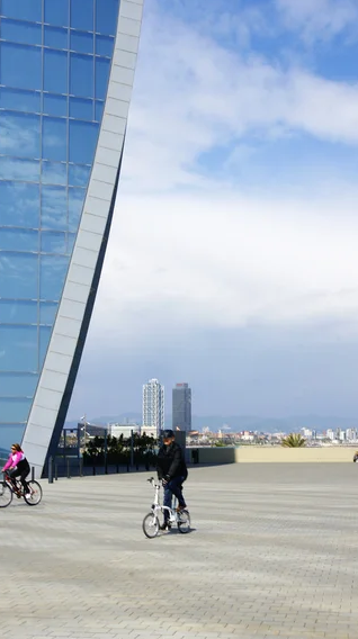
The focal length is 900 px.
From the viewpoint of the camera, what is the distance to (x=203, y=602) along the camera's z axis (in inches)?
381

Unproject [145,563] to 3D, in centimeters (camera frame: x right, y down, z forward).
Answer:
(-46, 339, 1253)

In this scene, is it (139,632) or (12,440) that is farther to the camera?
(12,440)

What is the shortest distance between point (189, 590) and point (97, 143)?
31.2 m

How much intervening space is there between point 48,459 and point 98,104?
15730mm

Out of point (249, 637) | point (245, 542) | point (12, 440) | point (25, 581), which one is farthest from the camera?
point (12, 440)

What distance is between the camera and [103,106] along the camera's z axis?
40.0m

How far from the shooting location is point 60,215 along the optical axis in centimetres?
3854

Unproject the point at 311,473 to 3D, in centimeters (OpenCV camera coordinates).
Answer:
(640, 744, 4359)

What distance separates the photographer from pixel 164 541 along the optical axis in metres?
15.1

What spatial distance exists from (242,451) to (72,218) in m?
27.9

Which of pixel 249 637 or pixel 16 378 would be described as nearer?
pixel 249 637

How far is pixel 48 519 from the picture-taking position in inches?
747

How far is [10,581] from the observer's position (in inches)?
436

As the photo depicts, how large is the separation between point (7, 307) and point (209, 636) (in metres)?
30.3

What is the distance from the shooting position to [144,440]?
5258 cm

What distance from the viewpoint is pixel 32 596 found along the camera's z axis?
10024 mm

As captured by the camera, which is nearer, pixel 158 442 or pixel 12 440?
pixel 12 440

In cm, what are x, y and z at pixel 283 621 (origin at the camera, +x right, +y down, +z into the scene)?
(101, 293, 872)

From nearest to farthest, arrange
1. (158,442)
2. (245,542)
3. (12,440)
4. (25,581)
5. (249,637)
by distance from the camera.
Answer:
(249,637) → (25,581) → (245,542) → (12,440) → (158,442)

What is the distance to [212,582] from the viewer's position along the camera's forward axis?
11.0 metres

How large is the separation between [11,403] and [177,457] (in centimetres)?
2198

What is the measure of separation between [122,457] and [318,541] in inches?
1428
